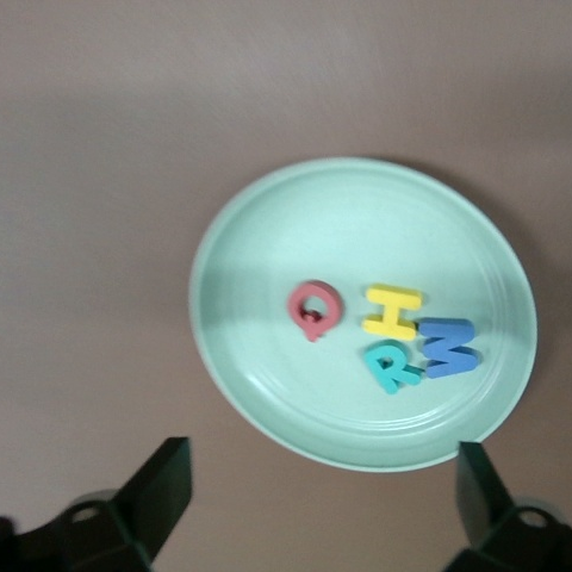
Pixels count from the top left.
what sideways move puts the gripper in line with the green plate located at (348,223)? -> right: 0.3 inches
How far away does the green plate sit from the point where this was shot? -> roughly 10.3 inches
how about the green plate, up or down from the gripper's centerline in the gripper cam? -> up
